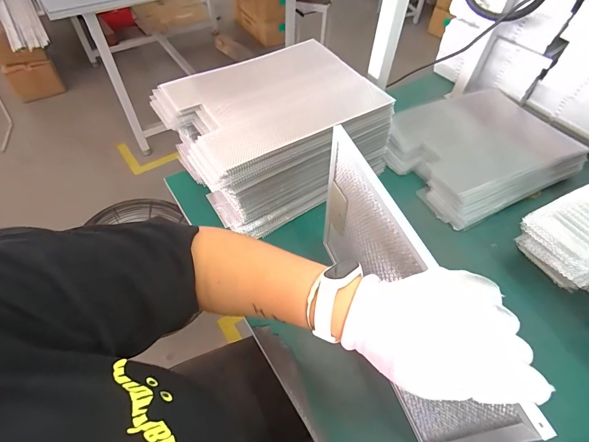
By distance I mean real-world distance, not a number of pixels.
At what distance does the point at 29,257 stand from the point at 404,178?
2.104 feet

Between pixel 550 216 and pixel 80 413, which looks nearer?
pixel 80 413

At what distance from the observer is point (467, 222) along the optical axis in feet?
2.017

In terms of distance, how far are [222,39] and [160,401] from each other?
2761 mm

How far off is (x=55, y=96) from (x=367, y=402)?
2.370 meters

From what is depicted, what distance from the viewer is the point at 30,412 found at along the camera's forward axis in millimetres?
188

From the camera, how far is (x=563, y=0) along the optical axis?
2.206 feet

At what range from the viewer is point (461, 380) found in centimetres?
24.6

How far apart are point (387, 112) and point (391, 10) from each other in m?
0.170

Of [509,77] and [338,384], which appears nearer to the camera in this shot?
[338,384]

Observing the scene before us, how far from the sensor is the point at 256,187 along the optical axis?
20.99 inches

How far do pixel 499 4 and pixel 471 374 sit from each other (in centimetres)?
82.9

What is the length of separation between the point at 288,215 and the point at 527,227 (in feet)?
1.229

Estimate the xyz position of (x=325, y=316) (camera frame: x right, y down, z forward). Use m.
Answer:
(0.027, 0.084, 0.296)

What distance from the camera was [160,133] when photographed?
1.727 m

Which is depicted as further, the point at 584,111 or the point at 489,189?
the point at 584,111

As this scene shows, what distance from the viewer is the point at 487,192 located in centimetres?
61.1

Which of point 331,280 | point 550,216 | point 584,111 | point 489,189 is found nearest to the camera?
point 331,280

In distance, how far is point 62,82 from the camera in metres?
1.955

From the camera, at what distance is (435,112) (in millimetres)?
724

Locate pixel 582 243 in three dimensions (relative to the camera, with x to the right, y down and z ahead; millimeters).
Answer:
(383, 30, 454)

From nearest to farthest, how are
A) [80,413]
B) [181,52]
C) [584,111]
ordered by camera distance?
[80,413], [584,111], [181,52]

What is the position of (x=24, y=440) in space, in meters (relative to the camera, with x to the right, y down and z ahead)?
(-0.143, 0.117, 0.178)
